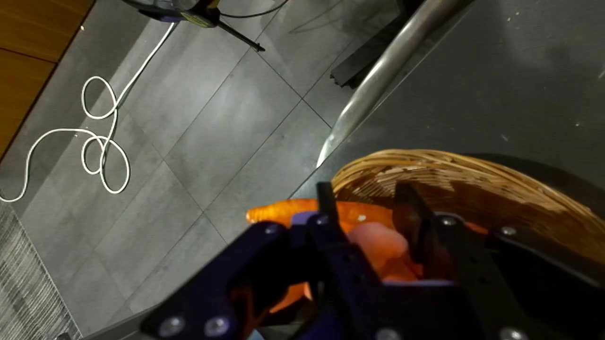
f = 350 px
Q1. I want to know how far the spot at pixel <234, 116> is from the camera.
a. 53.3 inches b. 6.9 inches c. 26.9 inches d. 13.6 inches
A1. a. 53.3 inches

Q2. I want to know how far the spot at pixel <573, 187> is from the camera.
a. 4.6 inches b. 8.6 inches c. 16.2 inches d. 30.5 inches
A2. b. 8.6 inches

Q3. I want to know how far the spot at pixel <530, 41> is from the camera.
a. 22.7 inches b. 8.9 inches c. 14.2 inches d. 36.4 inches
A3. b. 8.9 inches

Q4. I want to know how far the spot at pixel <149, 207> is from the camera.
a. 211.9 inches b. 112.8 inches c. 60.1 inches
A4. c. 60.1 inches

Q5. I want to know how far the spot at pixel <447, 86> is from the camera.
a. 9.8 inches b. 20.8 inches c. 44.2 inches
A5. a. 9.8 inches

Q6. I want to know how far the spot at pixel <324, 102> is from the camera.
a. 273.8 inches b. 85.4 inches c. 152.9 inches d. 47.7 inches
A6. d. 47.7 inches

